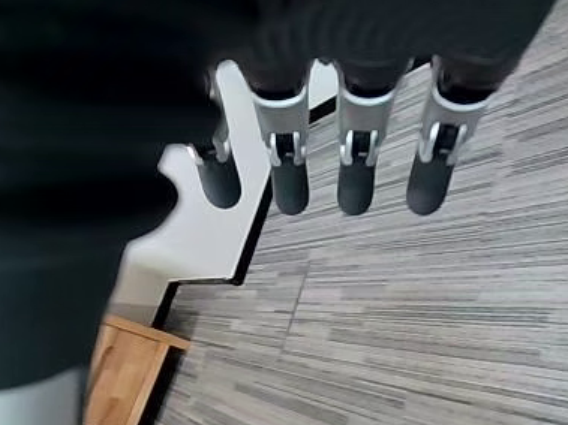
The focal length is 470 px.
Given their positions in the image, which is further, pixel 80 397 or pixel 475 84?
pixel 475 84

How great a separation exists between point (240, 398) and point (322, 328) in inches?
12.27

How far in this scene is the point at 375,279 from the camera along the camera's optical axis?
101.0 centimetres

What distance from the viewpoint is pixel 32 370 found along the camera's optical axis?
0.229 feet

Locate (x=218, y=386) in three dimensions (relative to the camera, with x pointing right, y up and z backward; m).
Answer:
(-0.187, -0.491, -1.282)

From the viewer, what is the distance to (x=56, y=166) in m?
0.057

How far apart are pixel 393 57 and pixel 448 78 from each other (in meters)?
0.037

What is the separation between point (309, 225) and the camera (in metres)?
1.336

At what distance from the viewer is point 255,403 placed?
1110 millimetres

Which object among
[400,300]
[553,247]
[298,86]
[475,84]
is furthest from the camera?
[400,300]

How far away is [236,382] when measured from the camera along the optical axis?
1221 mm

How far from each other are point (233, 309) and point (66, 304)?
4.595ft

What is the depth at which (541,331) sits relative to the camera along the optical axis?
2.196 ft

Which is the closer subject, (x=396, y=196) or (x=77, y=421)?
(x=77, y=421)

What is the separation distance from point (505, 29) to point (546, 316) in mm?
715

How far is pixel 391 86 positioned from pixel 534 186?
30.53 inches

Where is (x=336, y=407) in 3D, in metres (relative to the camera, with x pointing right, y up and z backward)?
(0.105, -0.390, -0.898)

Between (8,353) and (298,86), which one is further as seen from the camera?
(298,86)

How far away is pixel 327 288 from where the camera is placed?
112.3 centimetres

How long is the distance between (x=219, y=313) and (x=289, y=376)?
0.491 meters

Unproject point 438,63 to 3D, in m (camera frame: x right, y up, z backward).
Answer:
(0.037, 0.035, -0.118)

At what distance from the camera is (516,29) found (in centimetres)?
8.2

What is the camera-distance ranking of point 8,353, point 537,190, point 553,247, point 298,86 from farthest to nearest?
point 537,190
point 553,247
point 298,86
point 8,353
